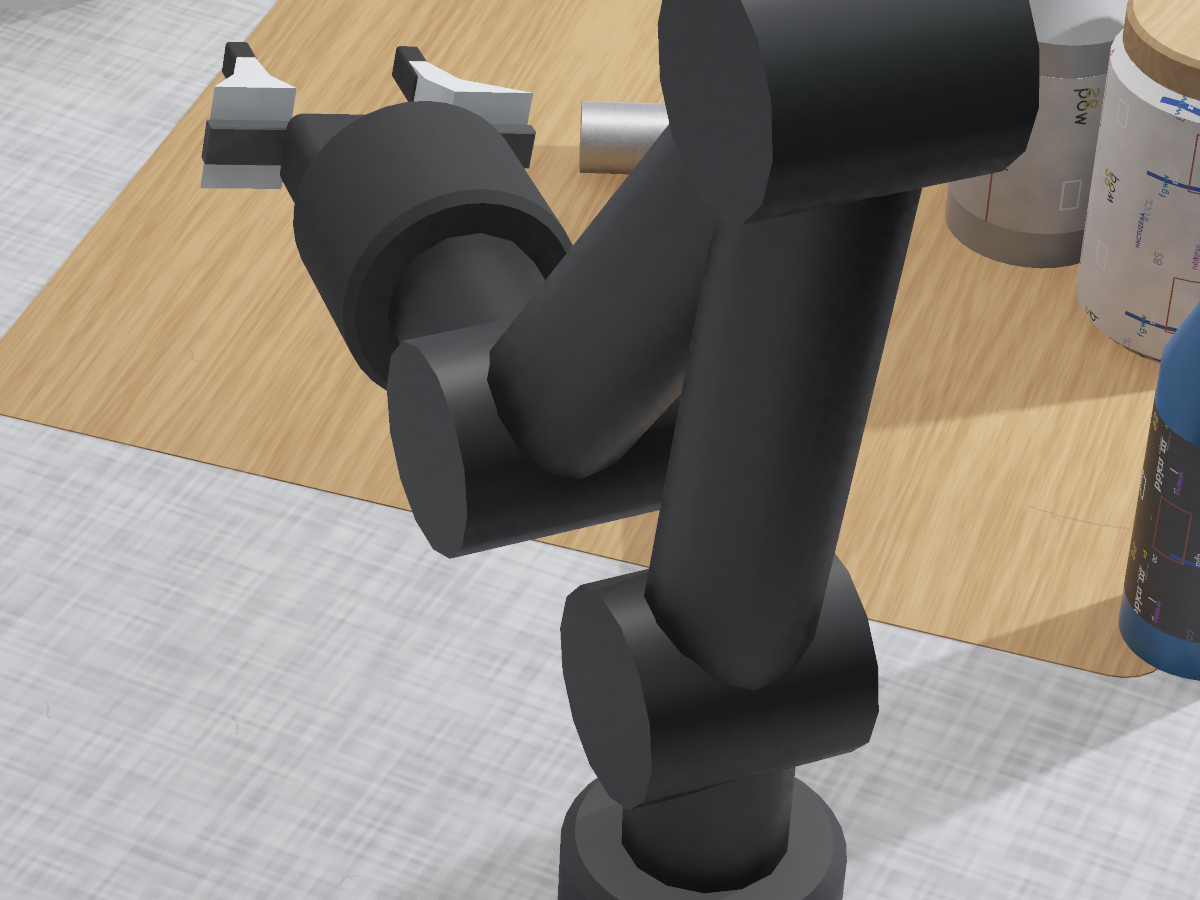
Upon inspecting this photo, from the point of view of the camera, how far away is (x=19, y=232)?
1319mm

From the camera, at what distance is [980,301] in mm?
1309

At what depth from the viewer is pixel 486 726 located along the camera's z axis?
3.650 ft

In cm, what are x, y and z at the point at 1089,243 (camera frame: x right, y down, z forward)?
(17.3, -7.3, 128.3)

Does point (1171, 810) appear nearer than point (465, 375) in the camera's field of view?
No

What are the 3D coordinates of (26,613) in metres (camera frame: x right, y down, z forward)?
(-0.181, 0.052, 1.147)

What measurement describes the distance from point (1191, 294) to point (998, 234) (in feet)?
0.308

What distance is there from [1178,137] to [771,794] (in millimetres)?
337

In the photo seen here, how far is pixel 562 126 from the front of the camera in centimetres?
139.2

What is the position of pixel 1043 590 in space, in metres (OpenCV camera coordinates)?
(0.143, 0.045, 1.176)

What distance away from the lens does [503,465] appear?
0.990 metres

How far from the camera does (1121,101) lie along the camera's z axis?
123.8cm

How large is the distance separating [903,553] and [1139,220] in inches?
6.07

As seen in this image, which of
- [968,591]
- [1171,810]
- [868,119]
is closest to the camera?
[868,119]

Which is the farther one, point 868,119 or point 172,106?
point 172,106

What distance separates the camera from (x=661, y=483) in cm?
101.6

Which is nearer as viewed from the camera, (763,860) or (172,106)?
(763,860)

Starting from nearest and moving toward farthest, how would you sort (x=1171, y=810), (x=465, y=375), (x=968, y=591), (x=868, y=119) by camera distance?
(x=868, y=119)
(x=465, y=375)
(x=1171, y=810)
(x=968, y=591)

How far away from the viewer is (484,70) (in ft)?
4.669

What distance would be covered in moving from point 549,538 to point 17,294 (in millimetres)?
230

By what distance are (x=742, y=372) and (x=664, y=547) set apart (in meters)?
0.079

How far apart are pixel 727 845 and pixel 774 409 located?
0.165 metres

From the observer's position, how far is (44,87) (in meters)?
1.401
